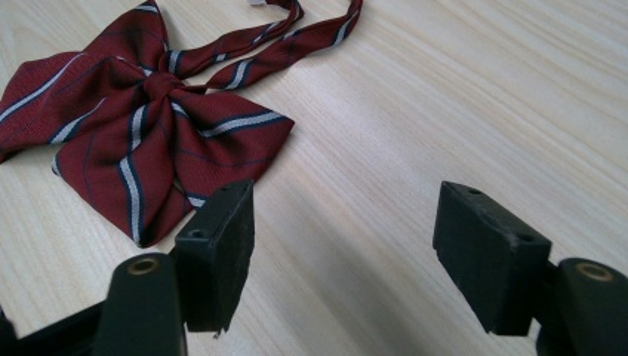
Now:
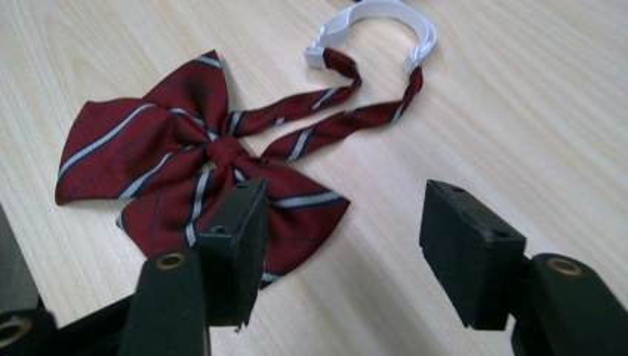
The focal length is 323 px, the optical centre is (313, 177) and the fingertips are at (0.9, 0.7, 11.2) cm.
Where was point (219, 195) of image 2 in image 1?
[156, 127]
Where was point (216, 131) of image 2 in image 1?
[152, 67]
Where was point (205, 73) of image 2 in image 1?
[141, 18]
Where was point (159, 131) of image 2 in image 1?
[94, 74]
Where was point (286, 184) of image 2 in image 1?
[226, 109]
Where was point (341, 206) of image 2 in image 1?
[284, 126]
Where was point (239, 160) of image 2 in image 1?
[175, 92]
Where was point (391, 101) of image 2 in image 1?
[332, 22]
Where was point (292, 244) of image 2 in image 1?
[234, 169]
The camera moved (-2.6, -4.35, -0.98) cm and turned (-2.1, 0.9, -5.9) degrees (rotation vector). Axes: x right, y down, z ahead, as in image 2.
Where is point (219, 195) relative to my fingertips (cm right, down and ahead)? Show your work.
Same point in image 1: (156, 127)
Lens distortion: small
Corrected for the turn = (156, 127) rotated by (2.1, -0.9, 5.9) degrees = (155, 98)
Shift in y = 98 - 195 = -97 px
Pixels from centre = 98 - 177 = -79 px
Depth = (focal length * move down - pixels from centre * move ahead) / shift = (323 * (-4.35) - (-79) * (-0.98)) / (-97) = (-1405.05 - 77.42) / (-97) = -1482.47 / (-97) = 15.3 cm
Right of the camera = (x - centre x) * depth / focal length = (219 - 313) * 15.3 / 323 = -4.5 cm
Down from the camera = (y - centre y) * depth / focal length = (195 - 177) * 15.3 / 323 = 0.9 cm
Offset = (right, down, depth) - fingertips = (-4.5, 0.9, 15.3) - (0.9, 0.7, 11.2) = (-5.4, 0.2, 4.1) cm
Between the fingers? no
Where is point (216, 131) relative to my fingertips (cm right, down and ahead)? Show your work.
Same point in image 1: (152, 67)
Lens distortion: small
Corrected for the turn = (152, 67) rotated by (2.1, -0.9, 5.9) degrees = (156, 36)
Shift in y = 36 - 131 = -95 px
Pixels from centre = 36 - 177 = -141 px
Depth = (focal length * move down - pixels from centre * move ahead) / shift = (323 * (-4.35) - (-141) * (-0.98)) / (-95) = (-1405.05 - 138.18) / (-95) = -1543.23 / (-95) = 16.2 cm
Right of the camera = (x - centre x) * depth / focal length = (216 - 313) * 16.2 / 323 = -4.9 cm
Down from the camera = (y - centre y) * depth / focal length = (131 - 177) * 16.2 / 323 = -2.3 cm
Offset = (right, down, depth) - fingertips = (-4.9, -2.3, 16.2) - (0.9, 0.7, 11.2) = (-5.8, -3.0, 5.0) cm
Between the fingers? no
